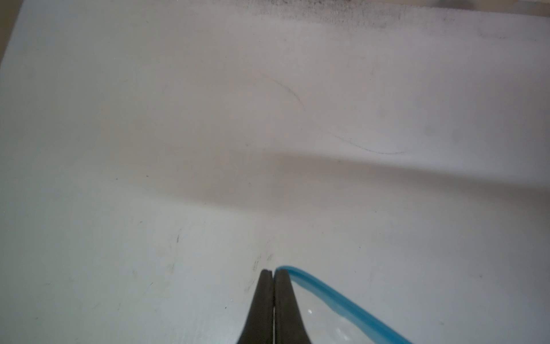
Depth estimate for the point at (354, 310), please.
=> 6 inches.
Let me know the depth of the point at (55, 132).
=> 7 inches.
For this image, determine the depth of the point at (212, 77).
=> 8 inches.
distance the point at (354, 310) and the point at (257, 48)
=> 10 inches.
Is the point at (57, 62) further away from the camera than the point at (332, 171)? True or false?
=> True.
